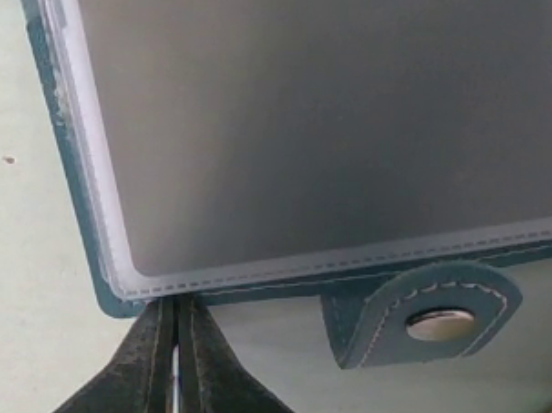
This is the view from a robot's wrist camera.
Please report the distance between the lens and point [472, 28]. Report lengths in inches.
4.8 inches
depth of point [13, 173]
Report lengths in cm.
13.3 centimeters
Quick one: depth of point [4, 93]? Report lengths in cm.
12.6 centimeters
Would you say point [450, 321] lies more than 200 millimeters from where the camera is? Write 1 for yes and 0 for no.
0
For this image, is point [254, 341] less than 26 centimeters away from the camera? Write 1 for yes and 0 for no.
1
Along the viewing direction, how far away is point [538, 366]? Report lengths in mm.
168 millimeters
